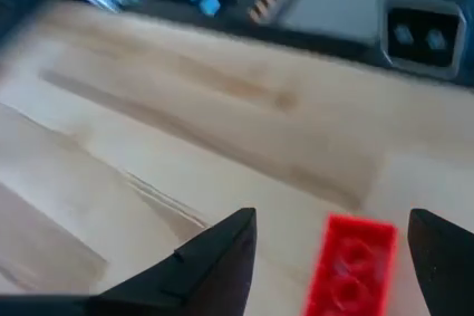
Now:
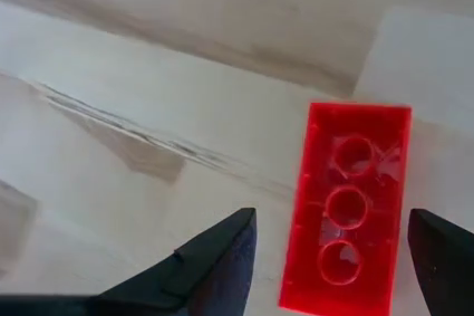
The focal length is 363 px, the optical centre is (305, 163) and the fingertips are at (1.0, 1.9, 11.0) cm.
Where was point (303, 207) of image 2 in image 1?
[316, 289]
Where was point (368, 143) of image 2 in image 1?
[367, 248]
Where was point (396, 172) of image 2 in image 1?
[384, 270]
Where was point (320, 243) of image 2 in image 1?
[328, 315]
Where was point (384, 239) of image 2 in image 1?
out of view
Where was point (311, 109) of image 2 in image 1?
[329, 218]
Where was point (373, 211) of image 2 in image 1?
[366, 295]
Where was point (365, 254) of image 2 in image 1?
out of view
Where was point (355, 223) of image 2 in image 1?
[353, 306]
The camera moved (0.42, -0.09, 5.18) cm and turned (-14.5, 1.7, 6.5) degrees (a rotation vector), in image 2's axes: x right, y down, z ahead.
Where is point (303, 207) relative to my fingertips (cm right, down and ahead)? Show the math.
Match in image 1: (316, 289)
Lens distortion: small
Corrected for the turn = (316, 289) rotated by (14.5, -1.7, -6.5) degrees = (313, 191)
Shift in y = 191 - 207 = -16 px
Pixels from centre = 191 - 163 = 28 px
Depth = (focal length · move down - pixels from centre · move ahead) / shift = (363 · (-0.09) - 28 · 5.18) / (-16) = (-32.67 - 145.04) / (-16) = -177.71 / (-16) = 11.1 cm
Right of the camera = (x - centre x) · depth / focal length = (303 - 305) · 11.1 / 363 = -0.1 cm
Down from the camera = (y - centre y) · depth / focal length = (207 - 163) · 11.1 / 363 = 1.3 cm
Offset = (right, down, depth) - fingertips = (-0.1, 1.3, 11.1) - (1.0, 1.9, 11.0) = (-1.1, -0.6, 0.1) cm
Would the fingertips close on that exact spot? yes
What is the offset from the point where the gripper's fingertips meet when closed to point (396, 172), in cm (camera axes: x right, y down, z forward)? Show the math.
Match in image 1: (384, 270)
Lens distortion: small
Corrected for the turn = (384, 270) rotated by (14.5, -1.7, -6.5) degrees = (376, 167)
Shift in x = 376 - 396 = -20 px
Pixels from centre = 376 - 305 = 71 px
Depth = (focal length · move right - pixels from centre · move ahead) / shift = (363 · 0.42 - 71 · 5.18) / (-20) = (152.46 - 367.78) / (-20) = -215.32 / (-20) = 10.8 cm
Right of the camera = (x - centre x) · depth / focal length = (396 - 305) · 10.8 / 363 = 2.7 cm
Down from the camera = (y - centre y) · depth / focal length = (172 - 163) · 10.8 / 363 = 0.3 cm
Offset = (right, down, depth) - fingertips = (2.7, 0.3, 10.8) - (1.0, 1.9, 11.0) = (1.7, -1.6, -0.2) cm
Would the fingertips close on that exact spot? maybe
